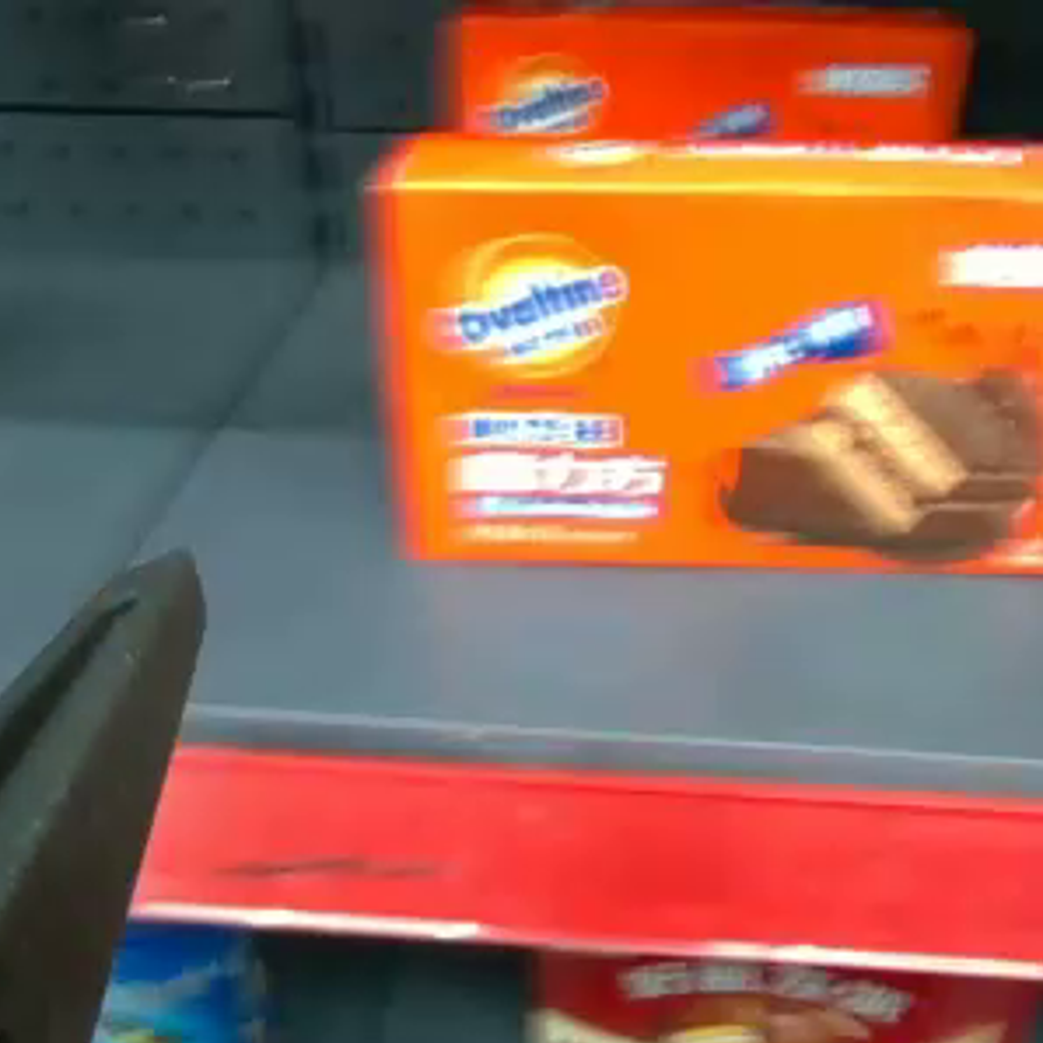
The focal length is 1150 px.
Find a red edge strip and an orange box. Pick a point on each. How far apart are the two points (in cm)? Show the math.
Red edge strip: pixel (428, 852), depth: about 26.1 cm
Orange box: pixel (771, 355), depth: about 27.7 cm
Difference in the image plane: about 14.2 cm
Depth difference = 27.7 - 26.1 = 1.6 cm
Total distance = sqrt(difference in the image plane^2 + depth difference^2) = sqrt(14.2^2 + 1.6^2) = 14.3 cm
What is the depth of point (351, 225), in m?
0.50
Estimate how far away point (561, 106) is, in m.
0.43
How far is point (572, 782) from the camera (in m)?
0.25
